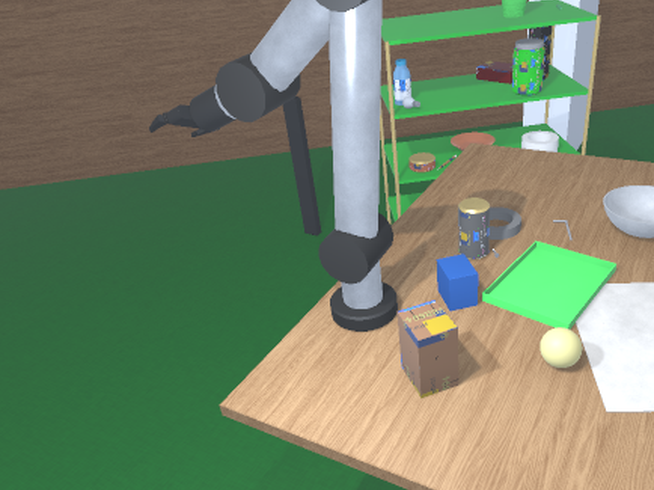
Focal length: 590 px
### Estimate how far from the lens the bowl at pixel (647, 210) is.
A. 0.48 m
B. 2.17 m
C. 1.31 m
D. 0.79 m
C

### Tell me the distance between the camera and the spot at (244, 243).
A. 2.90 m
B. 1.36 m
A

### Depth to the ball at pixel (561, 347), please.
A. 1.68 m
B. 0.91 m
B

